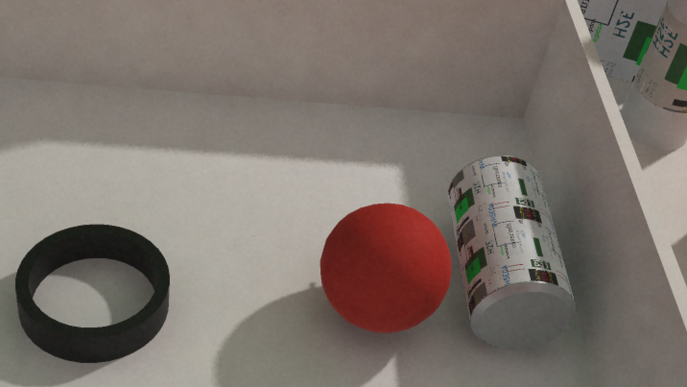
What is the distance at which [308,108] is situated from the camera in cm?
80.4

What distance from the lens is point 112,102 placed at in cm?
77.7

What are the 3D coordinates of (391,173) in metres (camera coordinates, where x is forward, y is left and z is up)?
(0.764, -0.036, 0.015)

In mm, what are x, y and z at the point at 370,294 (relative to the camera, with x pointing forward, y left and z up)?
(602, -16, -60)

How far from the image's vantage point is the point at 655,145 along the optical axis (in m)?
0.834

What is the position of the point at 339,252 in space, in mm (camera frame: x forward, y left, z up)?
(612, 3, -35)

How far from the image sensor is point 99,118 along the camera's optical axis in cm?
76.1

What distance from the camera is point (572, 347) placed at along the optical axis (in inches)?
26.26

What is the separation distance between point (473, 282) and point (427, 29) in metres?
0.223

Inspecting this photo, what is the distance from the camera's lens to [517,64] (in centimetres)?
79.6

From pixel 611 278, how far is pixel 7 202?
1.315 ft

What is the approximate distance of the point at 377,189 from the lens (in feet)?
2.457

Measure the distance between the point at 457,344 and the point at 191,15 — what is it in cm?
30.8

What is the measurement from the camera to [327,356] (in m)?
0.633

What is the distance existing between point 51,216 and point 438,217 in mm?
270

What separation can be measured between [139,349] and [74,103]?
0.775ft

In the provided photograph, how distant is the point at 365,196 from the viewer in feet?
2.434
